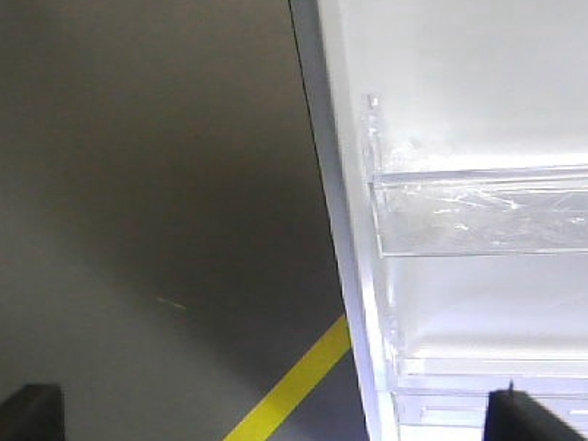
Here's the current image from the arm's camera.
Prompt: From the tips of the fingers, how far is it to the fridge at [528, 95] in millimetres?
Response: 402

